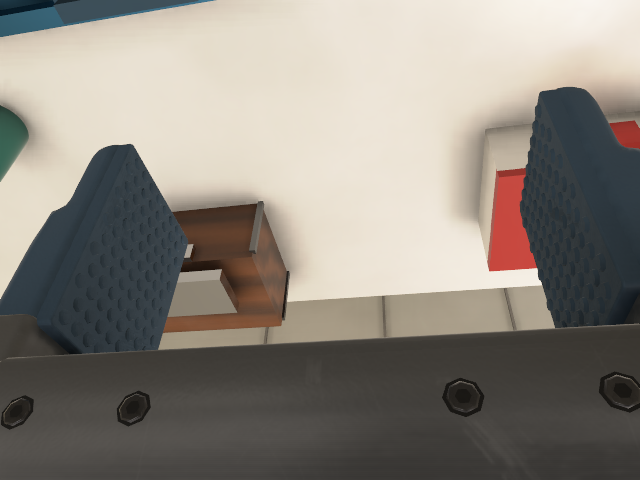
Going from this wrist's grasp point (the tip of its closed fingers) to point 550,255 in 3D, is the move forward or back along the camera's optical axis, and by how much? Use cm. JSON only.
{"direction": "back", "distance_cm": 2.0}

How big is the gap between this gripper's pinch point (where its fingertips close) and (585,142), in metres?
0.058

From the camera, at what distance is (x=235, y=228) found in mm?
547

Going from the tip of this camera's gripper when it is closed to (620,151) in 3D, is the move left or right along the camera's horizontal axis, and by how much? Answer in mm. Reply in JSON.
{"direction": "right", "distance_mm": 51}

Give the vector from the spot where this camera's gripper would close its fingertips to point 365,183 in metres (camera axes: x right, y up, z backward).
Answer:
(0.045, 0.044, -0.406)

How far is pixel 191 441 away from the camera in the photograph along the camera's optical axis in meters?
0.063

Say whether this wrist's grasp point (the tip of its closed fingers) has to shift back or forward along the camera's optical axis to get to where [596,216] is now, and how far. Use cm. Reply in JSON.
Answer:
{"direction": "back", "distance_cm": 4.7}

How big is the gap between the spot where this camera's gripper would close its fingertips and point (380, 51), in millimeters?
329

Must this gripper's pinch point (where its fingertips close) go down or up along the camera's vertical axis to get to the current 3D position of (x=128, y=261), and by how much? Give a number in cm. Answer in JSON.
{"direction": "down", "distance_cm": 2.1}

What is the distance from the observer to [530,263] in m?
0.513

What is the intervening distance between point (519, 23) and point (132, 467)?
43.3 cm

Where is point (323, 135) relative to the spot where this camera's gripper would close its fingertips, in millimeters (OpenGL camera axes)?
(0, 86, -361)

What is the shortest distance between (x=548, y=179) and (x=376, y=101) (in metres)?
0.370

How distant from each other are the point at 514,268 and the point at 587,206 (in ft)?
1.516

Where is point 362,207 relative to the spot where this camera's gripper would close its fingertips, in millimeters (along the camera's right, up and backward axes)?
(44, 20, -434)

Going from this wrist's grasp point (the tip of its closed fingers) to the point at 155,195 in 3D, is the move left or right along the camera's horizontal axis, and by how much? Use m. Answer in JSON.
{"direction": "left", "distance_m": 0.048}

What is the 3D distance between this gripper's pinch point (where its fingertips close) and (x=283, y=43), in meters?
0.329

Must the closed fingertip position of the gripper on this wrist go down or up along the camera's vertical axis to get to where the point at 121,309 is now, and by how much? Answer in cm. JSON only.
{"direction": "down", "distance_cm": 3.2}

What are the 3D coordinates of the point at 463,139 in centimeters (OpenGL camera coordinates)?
(13.9, 9.8, -48.7)

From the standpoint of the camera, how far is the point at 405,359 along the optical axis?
2.57 inches
